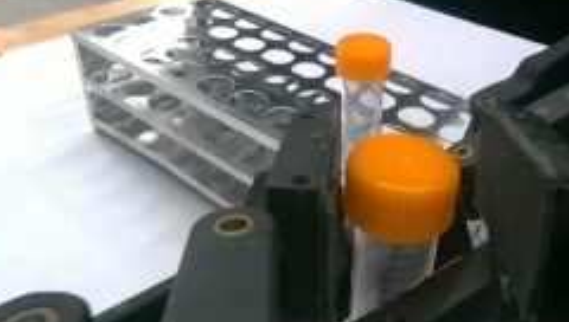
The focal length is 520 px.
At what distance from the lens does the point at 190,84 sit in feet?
0.888

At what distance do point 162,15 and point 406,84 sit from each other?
6.59 inches

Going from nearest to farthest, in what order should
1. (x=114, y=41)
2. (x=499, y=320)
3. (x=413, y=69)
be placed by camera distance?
(x=499, y=320), (x=114, y=41), (x=413, y=69)

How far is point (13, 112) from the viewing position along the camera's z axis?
1.250ft

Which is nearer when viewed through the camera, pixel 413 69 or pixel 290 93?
pixel 290 93

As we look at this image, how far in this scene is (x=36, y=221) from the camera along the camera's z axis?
11.65 inches

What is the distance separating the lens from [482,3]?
1.125 m

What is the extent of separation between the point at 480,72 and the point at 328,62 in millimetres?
223

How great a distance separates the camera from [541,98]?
0.125 metres

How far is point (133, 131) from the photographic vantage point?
1.093 feet

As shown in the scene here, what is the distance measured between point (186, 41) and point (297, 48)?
2.59 inches

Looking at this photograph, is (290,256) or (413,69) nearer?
(290,256)

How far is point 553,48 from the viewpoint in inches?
5.53

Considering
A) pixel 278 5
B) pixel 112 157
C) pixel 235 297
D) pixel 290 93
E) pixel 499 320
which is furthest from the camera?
pixel 278 5

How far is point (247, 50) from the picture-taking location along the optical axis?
306 millimetres

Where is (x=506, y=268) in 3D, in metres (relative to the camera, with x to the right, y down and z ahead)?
(0.042, 0.021, 0.094)

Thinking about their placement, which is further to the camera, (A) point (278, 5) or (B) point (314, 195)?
(A) point (278, 5)

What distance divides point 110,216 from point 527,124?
0.256 m

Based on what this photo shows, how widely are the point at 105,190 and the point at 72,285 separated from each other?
2.74 inches

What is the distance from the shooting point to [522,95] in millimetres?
133

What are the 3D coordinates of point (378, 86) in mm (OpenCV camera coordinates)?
(36, -28, 191)

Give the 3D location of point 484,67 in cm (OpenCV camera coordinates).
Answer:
(18.9, -8.8, 46.2)
